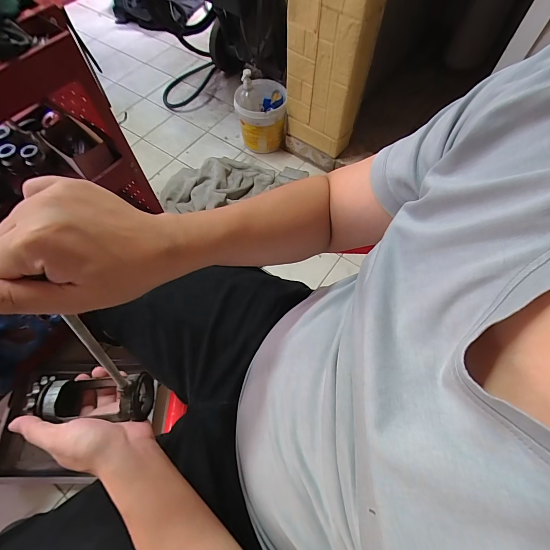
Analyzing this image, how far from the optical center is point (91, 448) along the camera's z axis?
0.28m

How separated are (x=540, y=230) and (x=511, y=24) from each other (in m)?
1.77

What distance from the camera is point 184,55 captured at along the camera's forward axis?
4.528 feet

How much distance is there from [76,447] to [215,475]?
148mm

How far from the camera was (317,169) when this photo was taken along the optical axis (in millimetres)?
1216

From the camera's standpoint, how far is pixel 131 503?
0.26 metres

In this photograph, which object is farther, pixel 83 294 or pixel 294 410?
pixel 294 410

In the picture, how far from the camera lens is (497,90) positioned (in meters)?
0.20

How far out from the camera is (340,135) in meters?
1.07

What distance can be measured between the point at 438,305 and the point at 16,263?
236mm

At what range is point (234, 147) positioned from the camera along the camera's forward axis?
1262 millimetres

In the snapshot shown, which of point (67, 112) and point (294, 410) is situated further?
point (67, 112)

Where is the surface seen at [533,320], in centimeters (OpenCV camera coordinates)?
(12.1, 2.1, 14.8)

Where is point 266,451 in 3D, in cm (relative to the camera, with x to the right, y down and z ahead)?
(-0.8, 15.6, 28.0)

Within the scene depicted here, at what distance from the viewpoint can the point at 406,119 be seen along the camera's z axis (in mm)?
1551

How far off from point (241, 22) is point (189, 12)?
26.78 inches

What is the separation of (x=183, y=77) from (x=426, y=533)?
1.60 meters

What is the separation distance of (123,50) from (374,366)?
5.847ft

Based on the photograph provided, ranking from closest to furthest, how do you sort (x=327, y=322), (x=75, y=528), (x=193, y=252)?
(x=193, y=252), (x=327, y=322), (x=75, y=528)

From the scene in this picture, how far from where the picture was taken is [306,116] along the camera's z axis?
1.09m

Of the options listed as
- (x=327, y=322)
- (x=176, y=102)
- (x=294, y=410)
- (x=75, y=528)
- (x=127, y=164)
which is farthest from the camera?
(x=176, y=102)

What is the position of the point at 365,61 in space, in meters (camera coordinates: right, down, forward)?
(0.253, -0.592, 0.881)

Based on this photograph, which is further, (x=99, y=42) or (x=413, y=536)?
(x=99, y=42)
